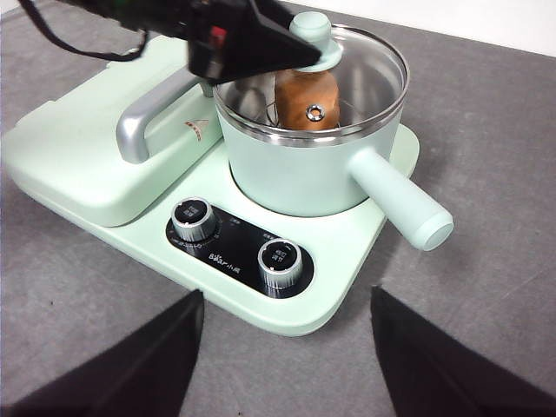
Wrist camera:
what is distance of the spot at (339, 351) to the camera
Measure in cm.
=> The range from the camera to the spot at (339, 351) is 31.9 centimetres.
Could you estimate how far the spot at (59, 242) is from the camera? Measure in cm.
=> Along the camera's viewing axis, the spot at (59, 242) is 40.1 centimetres out.
In terms of distance from the camera, does the spot at (440, 403) exceed the spot at (328, 388)? True or false?
=> False.
